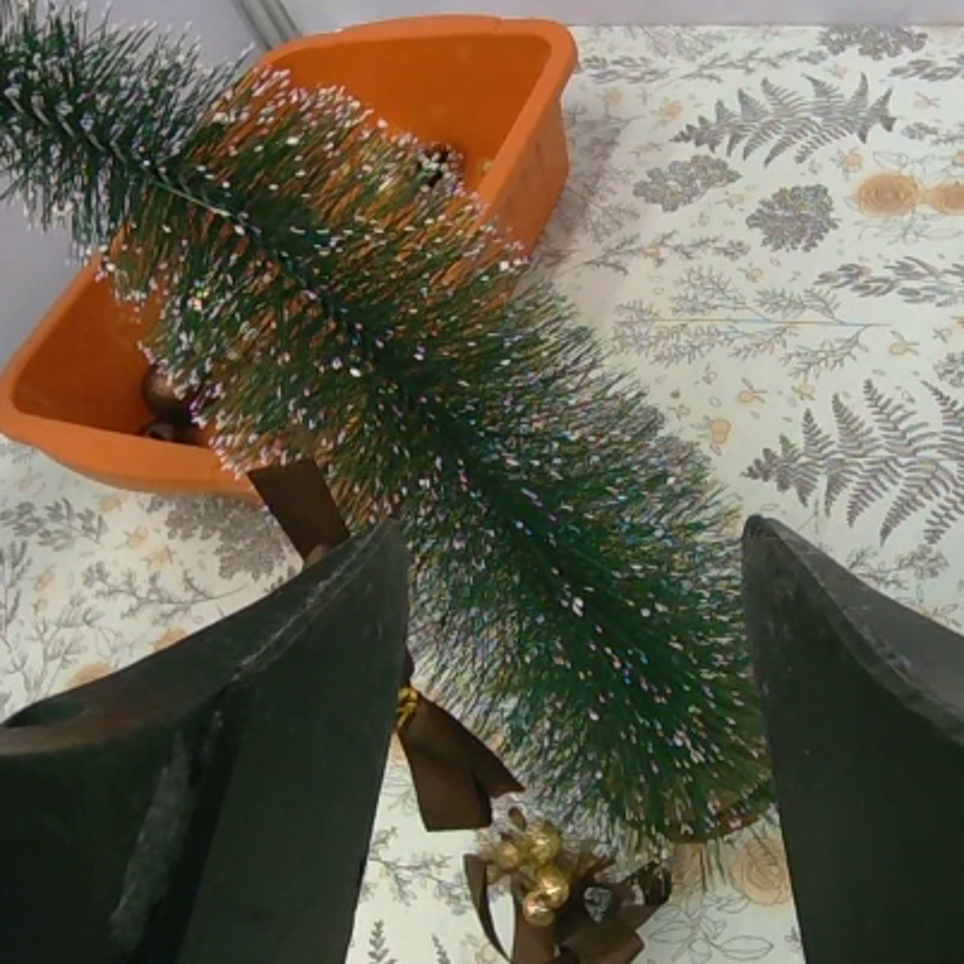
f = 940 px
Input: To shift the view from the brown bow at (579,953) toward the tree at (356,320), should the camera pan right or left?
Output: left
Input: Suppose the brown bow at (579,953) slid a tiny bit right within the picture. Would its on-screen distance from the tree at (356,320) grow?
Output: yes
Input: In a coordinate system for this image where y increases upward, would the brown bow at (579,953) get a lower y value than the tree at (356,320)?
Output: yes
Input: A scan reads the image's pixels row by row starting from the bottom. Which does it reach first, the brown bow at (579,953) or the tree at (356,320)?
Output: the brown bow
